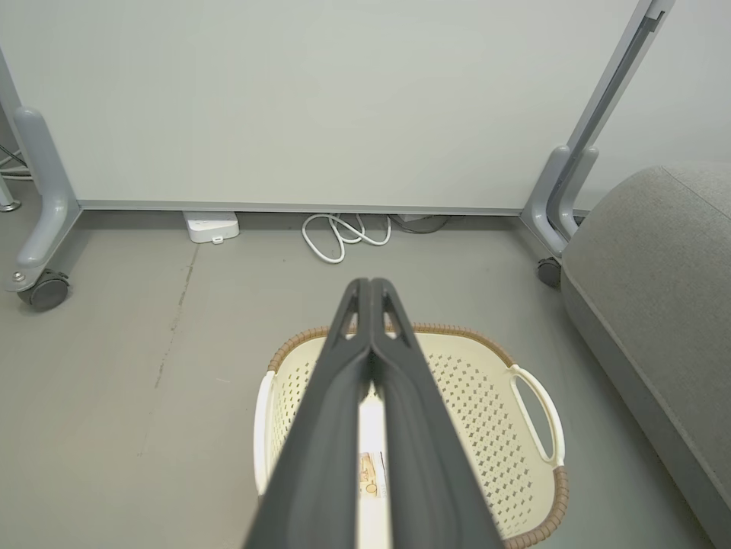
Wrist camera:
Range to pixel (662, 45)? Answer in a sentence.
The image puts pixel (662, 45) at a depth of 62.4 centimetres.
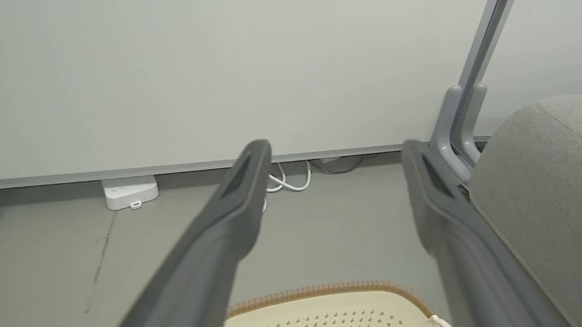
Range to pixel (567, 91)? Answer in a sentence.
The image puts pixel (567, 91) at a depth of 85.0 centimetres.
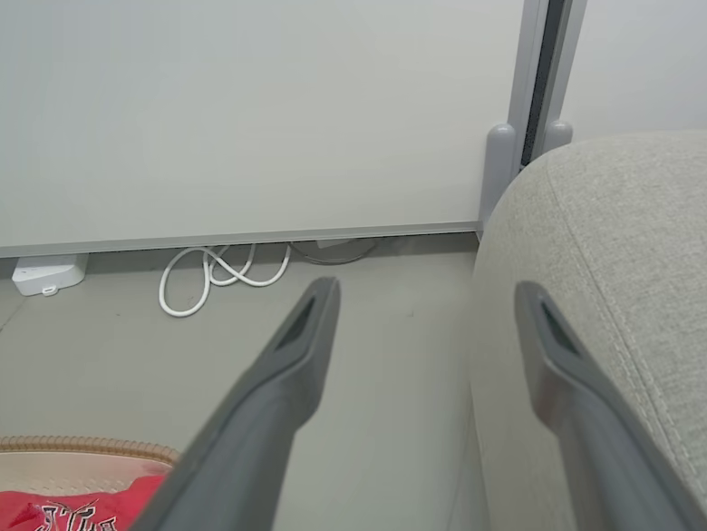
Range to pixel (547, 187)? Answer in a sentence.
The image puts pixel (547, 187) at a depth of 29.9 centimetres.
